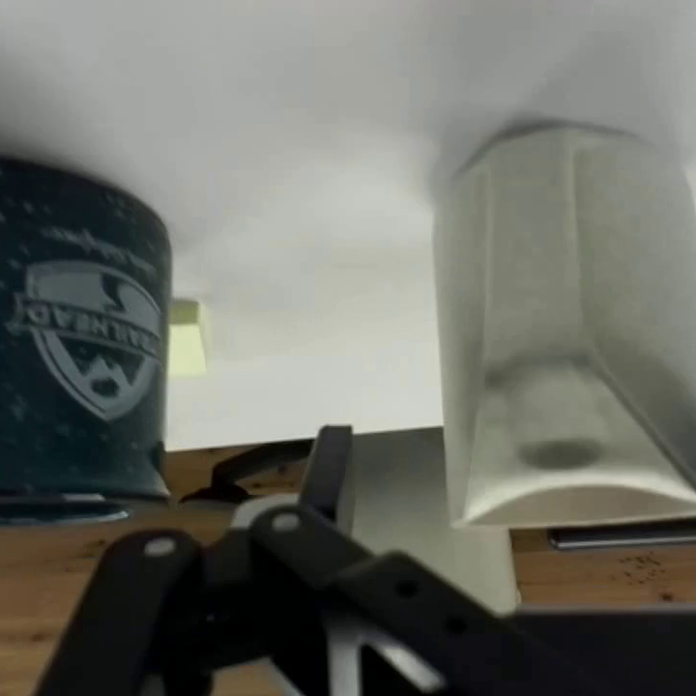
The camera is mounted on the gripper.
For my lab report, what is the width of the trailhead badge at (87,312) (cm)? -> 4
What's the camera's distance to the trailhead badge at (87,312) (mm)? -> 190
